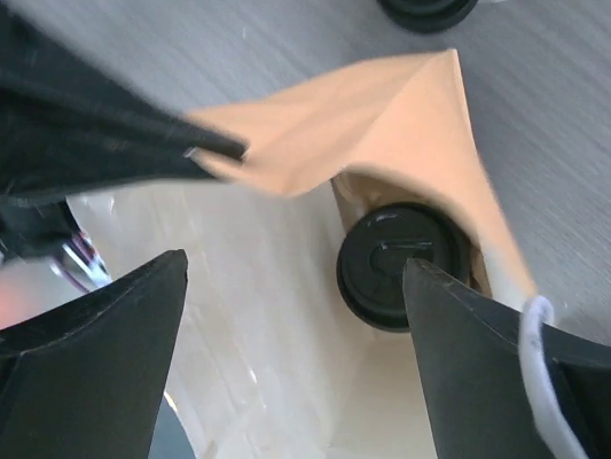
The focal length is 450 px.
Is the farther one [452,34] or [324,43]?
[324,43]

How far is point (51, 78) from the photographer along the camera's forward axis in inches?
3.84

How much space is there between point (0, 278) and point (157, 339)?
1.970 ft

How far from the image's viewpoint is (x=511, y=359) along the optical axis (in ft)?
0.245

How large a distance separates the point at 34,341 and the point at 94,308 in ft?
0.063

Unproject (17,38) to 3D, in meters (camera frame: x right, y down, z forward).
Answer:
(-0.060, -0.039, 0.090)

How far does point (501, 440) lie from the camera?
0.079 metres

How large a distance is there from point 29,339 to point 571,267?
41.4 cm

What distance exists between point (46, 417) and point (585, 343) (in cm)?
9.0

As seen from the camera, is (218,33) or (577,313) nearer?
(577,313)

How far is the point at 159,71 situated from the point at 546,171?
0.379m

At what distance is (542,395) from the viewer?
0.066 metres

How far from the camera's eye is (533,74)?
0.358m

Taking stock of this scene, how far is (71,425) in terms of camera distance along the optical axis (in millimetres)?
78

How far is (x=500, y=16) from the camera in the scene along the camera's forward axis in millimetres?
355

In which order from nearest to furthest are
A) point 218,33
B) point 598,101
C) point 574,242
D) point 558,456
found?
point 558,456 → point 598,101 → point 574,242 → point 218,33

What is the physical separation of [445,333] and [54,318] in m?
0.086

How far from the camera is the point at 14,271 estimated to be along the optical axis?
1.913ft

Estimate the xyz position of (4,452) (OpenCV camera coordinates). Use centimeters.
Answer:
(-4.3, 3.2, 6.4)

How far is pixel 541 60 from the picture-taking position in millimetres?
354

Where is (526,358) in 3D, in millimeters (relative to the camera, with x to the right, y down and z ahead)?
(34, 20, 70)

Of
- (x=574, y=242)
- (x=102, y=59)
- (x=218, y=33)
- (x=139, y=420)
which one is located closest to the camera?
(x=139, y=420)
